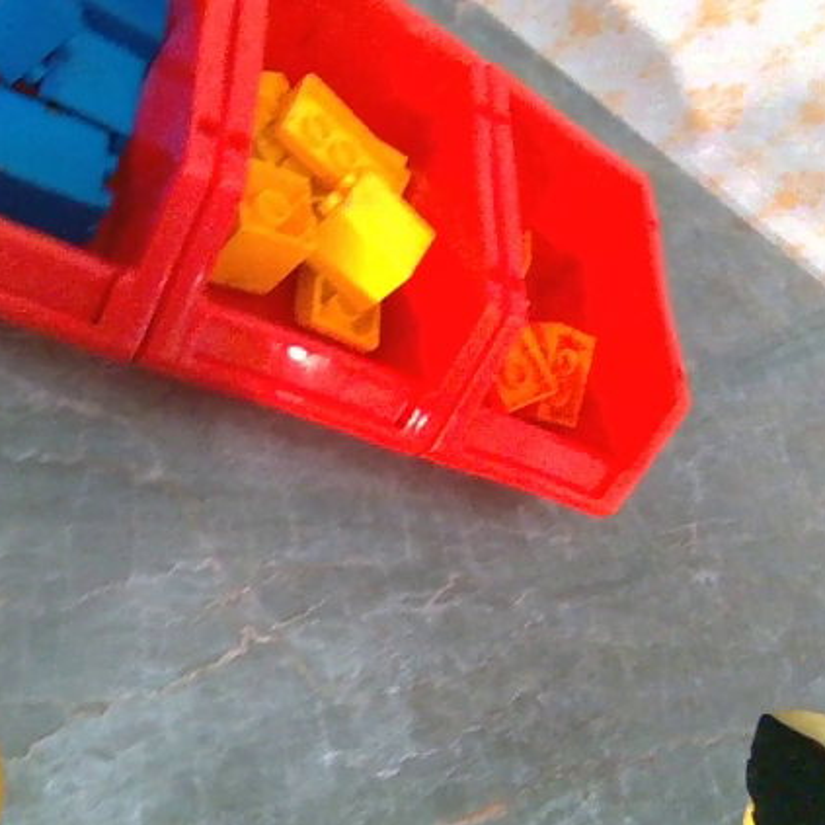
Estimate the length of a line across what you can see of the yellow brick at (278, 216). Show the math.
True size ≈ 4.9 cm
Edges: (253, 291), (294, 171)
Size in pixels = √((294 - 253)² + (291 - 171)²) = 127 px
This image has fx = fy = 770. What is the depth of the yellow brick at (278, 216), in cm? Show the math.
Distance from the camera = focal length × true size / size in pixels = 770 × 4.9 / 127 = 29.7 cm
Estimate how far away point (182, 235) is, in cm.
23.4
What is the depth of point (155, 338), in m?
0.247
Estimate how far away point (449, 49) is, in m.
0.330
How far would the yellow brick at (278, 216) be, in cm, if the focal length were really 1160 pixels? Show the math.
Distance from the camera = focal length × true size / size in pixels = 1160 × 4.9 / 127 = 44.8 cm
